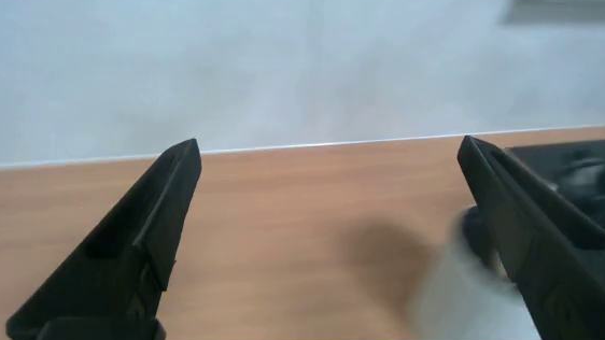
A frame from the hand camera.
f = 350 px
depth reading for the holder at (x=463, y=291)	15 inches
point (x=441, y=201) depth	29 inches
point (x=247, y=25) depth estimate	26 inches
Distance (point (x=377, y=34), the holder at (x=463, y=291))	21 inches
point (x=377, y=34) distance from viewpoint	28 inches
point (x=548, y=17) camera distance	30 inches
